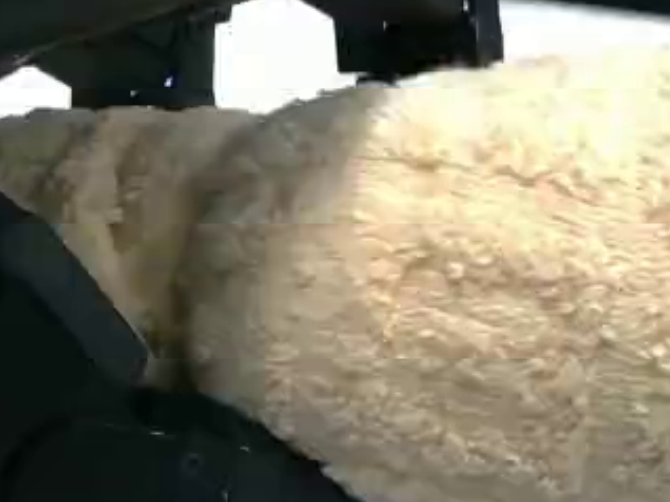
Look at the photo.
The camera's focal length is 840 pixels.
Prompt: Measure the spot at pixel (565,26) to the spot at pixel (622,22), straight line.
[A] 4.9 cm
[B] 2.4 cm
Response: A

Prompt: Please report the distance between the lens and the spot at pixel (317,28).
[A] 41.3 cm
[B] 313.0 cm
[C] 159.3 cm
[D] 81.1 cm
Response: A

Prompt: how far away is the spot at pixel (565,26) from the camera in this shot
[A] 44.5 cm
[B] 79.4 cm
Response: A

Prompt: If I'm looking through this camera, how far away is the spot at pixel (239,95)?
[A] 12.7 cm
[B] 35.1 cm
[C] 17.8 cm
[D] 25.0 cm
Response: B

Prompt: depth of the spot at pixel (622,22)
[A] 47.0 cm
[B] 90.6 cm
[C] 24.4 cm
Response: A

